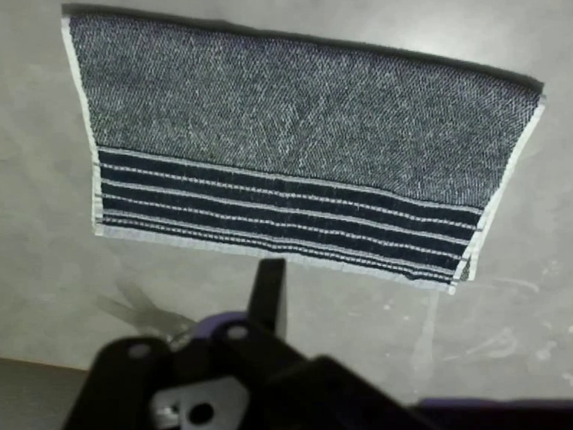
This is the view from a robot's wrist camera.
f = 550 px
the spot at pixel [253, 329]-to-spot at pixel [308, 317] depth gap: 579 mm
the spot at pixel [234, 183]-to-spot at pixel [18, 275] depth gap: 159 mm
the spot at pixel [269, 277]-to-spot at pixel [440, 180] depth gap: 375 mm
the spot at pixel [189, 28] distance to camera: 499 mm
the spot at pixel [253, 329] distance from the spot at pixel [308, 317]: 590 mm
